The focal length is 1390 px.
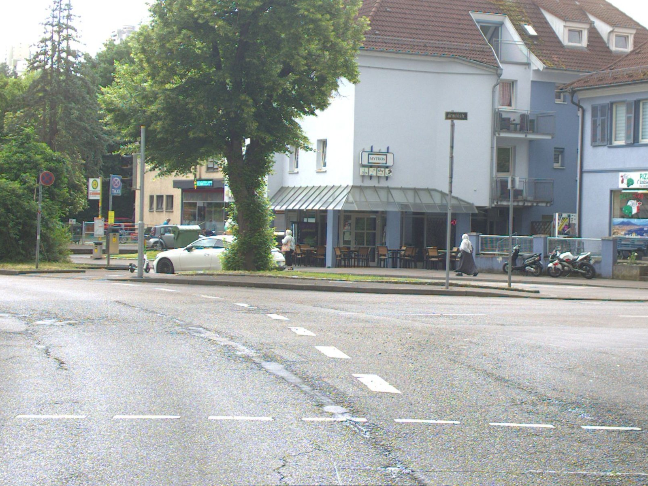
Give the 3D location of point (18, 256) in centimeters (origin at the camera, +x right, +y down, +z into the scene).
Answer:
(-962, 41, 4369)

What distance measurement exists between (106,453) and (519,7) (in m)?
56.0

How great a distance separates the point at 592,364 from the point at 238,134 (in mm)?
23587

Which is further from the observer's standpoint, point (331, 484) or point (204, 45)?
point (204, 45)

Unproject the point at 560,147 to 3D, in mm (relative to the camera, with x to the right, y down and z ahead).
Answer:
(10380, -4166, 60849)

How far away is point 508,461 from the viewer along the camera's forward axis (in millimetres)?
8949

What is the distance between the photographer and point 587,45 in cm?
6206

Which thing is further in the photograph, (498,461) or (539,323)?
(539,323)

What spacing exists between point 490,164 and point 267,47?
77.7 feet

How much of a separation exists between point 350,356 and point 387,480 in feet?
24.6

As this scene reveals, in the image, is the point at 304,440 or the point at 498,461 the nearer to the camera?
the point at 498,461

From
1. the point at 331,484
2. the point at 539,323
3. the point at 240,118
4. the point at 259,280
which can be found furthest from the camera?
the point at 240,118

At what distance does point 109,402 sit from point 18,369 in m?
2.82

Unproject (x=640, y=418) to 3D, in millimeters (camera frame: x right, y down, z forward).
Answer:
(2580, 1419, 11316)

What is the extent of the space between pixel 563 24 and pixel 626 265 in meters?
17.9

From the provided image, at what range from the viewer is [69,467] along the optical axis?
833 centimetres

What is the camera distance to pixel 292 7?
35.7m

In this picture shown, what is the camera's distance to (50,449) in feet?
30.0

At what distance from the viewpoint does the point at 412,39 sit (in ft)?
188

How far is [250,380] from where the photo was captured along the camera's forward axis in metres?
13.1

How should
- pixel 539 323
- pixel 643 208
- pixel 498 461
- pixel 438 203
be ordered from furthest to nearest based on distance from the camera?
pixel 438 203 > pixel 643 208 > pixel 539 323 > pixel 498 461

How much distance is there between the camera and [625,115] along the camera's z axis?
174 feet

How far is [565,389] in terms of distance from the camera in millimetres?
13329
